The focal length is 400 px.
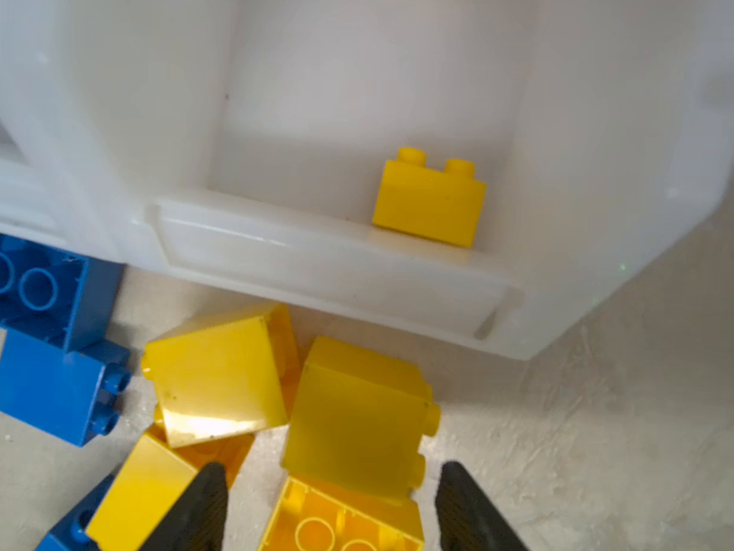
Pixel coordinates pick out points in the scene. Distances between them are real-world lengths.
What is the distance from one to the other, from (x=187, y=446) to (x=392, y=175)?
105mm

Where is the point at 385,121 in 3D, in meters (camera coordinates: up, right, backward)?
(0.049, 0.006, -0.137)

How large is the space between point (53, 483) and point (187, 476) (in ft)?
0.272

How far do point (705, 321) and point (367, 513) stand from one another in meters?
0.130

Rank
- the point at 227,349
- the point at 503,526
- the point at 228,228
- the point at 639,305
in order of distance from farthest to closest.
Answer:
the point at 639,305 → the point at 227,349 → the point at 228,228 → the point at 503,526

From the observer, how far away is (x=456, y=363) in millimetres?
151

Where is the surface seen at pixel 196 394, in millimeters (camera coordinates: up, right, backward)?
(-34, -53, -122)

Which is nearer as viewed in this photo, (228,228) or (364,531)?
(228,228)

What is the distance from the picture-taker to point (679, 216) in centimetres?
6.9

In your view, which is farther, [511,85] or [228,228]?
[511,85]

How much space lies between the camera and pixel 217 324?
0.409 ft

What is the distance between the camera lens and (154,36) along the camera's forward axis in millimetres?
89

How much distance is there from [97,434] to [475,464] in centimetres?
14.2

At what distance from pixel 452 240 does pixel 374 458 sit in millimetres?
67

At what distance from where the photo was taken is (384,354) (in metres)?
0.150

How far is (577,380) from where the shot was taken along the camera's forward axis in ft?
0.496

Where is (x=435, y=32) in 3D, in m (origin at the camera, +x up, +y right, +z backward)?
(0.076, 0.022, -0.135)

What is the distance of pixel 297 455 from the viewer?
125 mm

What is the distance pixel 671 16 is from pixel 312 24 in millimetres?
102

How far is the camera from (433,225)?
4.98 inches

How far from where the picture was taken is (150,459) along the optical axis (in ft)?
0.407

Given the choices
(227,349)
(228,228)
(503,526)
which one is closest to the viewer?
(503,526)
